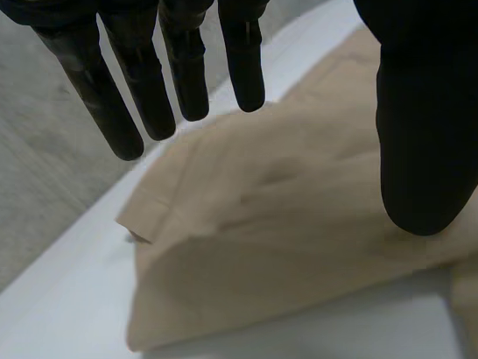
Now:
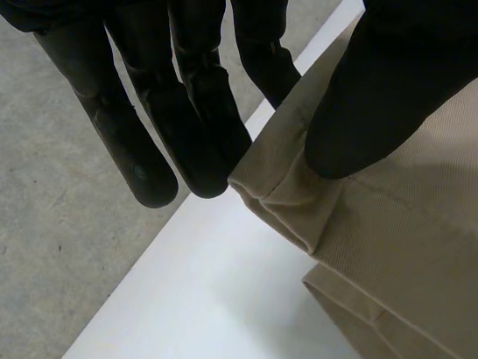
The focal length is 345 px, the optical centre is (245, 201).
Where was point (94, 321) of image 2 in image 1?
out of view
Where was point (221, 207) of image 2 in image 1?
[103, 240]
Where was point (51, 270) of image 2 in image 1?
out of view
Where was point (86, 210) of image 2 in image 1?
out of view
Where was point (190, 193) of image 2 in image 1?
[72, 226]
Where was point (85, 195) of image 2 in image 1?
out of view
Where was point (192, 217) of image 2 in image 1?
[68, 251]
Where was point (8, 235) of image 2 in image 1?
out of view
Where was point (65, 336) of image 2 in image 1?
out of view
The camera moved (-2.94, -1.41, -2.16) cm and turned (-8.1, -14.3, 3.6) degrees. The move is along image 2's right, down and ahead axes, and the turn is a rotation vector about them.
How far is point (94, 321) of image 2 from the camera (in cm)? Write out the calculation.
Match in image 1: out of view, so can't triangulate
Depth by eye ≈ 48.9 cm
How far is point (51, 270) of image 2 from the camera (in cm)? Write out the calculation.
Match in image 1: out of view, so can't triangulate
Depth by eye ≈ 48.0 cm
